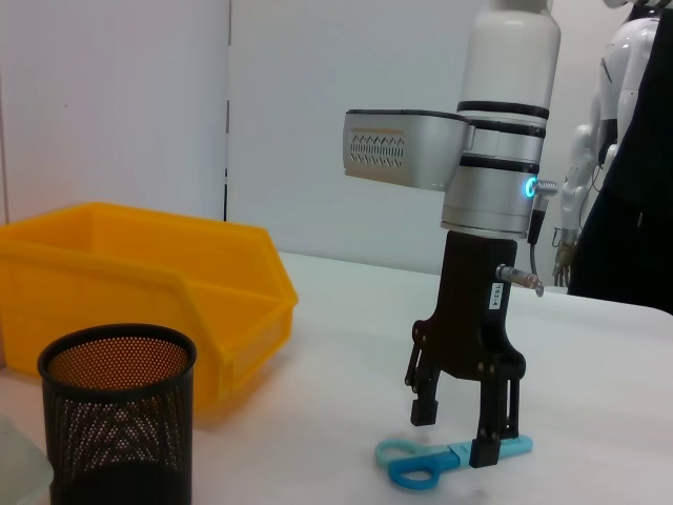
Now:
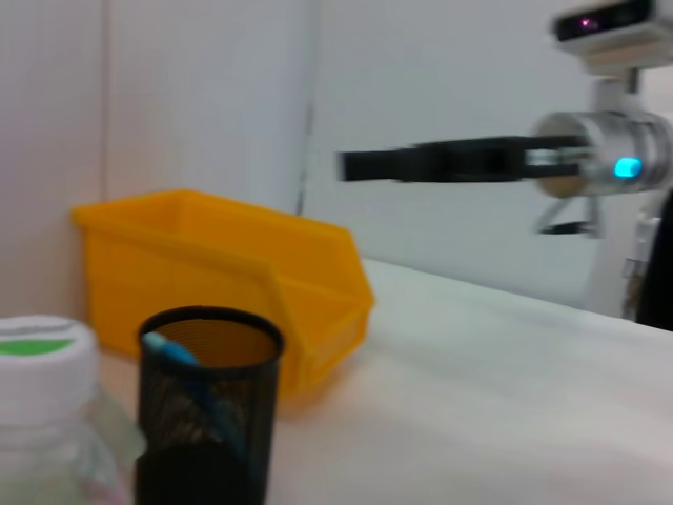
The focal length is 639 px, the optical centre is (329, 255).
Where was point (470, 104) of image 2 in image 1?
[380, 94]
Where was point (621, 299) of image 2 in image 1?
[553, 267]
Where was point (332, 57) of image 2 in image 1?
[240, 55]
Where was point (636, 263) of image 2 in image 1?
[563, 231]
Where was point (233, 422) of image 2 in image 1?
[146, 441]
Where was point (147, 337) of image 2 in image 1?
[50, 364]
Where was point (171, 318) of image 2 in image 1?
[76, 341]
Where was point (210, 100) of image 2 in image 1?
[113, 109]
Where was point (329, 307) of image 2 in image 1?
[251, 309]
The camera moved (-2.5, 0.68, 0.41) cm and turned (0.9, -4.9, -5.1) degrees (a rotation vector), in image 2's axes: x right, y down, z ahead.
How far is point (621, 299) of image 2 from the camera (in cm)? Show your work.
Match in image 1: (553, 267)
Lens distortion: small
With the camera's turn undone = (553, 267) rotated by (-0.9, 4.9, 5.1) degrees = (614, 301)
Parallax in x = 614 - 621 = -7 px, too small to triangulate
Estimated depth ~ 238.9 cm
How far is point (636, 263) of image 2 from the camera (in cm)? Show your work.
Match in image 1: (563, 231)
Lens distortion: small
With the camera's turn undone = (563, 231) rotated by (-0.9, 4.9, 5.1) degrees = (628, 264)
Parallax in x = 628 - 636 = -8 px, too small to triangulate
Estimated depth ~ 230.8 cm
